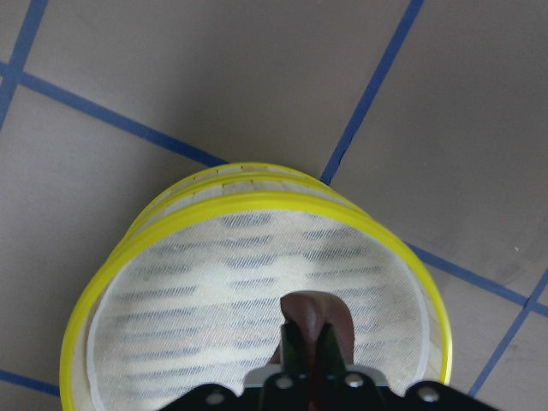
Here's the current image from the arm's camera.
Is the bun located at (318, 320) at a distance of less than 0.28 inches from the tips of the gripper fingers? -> No.
